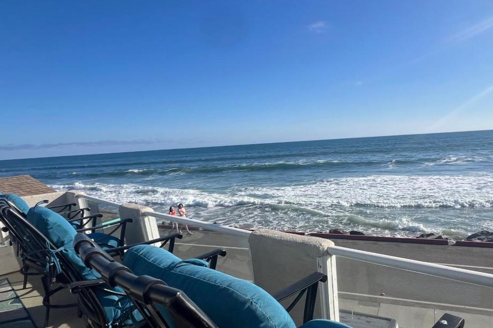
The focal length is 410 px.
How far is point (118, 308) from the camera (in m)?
1.528
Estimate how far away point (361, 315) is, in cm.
156.4
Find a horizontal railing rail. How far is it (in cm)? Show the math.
Position in the image: (199, 223)
Opposite edges: (143, 213), (250, 234)
Apparent span = √((250 - 143)² + (234 - 213)²) = 109 px
Actual span ≈ 52.1 cm
Distance = focal length · actual span / apparent span = 410 · 52.1 / 109 = 196.0 cm
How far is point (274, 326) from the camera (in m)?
0.705
